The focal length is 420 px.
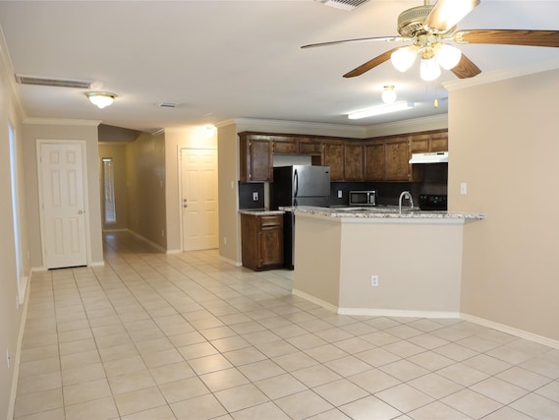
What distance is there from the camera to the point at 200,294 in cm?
519

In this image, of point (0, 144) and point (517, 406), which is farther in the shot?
point (0, 144)

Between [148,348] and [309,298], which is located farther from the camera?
[309,298]

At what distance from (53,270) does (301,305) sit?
4.37m

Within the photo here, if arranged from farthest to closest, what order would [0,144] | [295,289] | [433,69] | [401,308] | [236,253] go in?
[236,253] → [295,289] → [401,308] → [0,144] → [433,69]

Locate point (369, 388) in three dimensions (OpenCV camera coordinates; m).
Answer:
(0.60, 1.18, 2.80)

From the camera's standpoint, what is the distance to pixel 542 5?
91.9 inches

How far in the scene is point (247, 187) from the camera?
22.6ft

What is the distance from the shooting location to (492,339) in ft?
11.8

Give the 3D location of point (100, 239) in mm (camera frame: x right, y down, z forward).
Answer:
(-2960, 488, 7075)

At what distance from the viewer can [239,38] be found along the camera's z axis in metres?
2.91

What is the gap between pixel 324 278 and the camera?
4552mm

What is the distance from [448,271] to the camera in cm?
412

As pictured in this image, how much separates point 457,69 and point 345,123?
4.60 meters

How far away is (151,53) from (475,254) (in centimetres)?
336

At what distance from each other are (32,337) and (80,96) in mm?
2607

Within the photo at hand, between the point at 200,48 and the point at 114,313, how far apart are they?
9.49 ft

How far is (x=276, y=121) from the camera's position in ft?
22.5

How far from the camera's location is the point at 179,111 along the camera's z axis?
590 cm

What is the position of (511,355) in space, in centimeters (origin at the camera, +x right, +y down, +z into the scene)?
(182, 114, 327)

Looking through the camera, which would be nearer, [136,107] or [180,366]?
[180,366]

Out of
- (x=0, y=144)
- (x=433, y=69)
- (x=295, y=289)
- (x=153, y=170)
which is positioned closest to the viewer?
(x=433, y=69)

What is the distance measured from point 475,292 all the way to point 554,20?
2433mm
